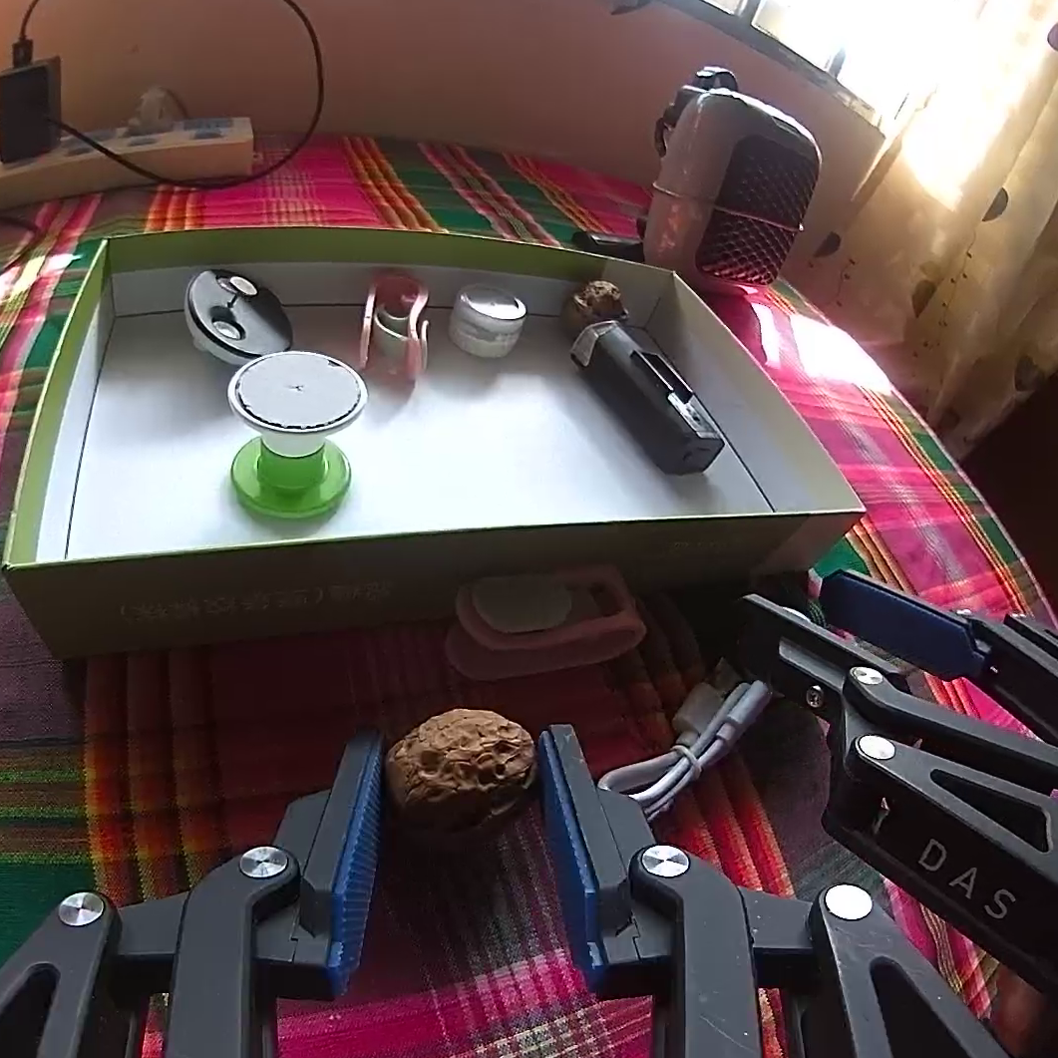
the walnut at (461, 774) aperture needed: 3 cm
